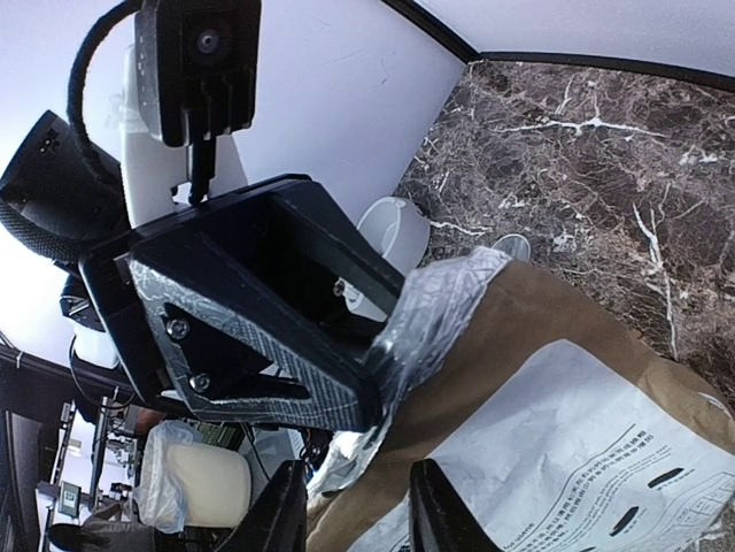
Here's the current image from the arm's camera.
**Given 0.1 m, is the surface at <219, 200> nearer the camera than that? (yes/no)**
No.

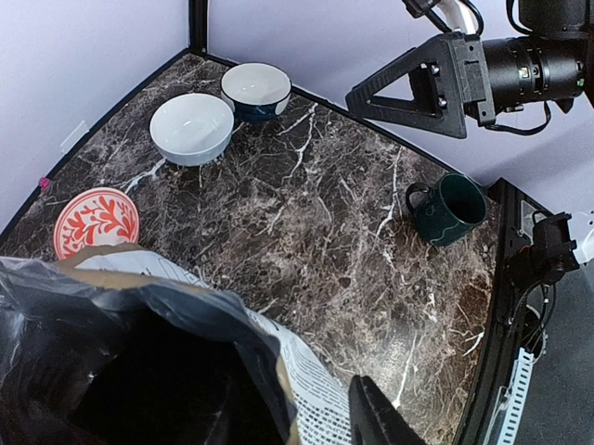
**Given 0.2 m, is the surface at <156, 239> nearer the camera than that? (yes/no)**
No.

